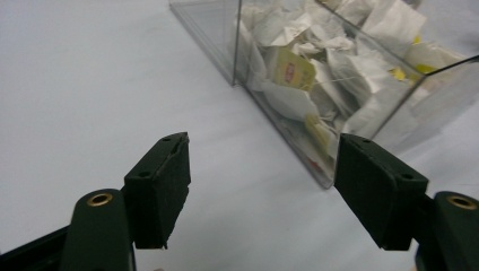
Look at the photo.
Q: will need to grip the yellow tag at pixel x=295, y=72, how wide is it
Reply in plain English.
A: The physical width of the yellow tag at pixel x=295, y=72 comes out to 2.0 centimeters.
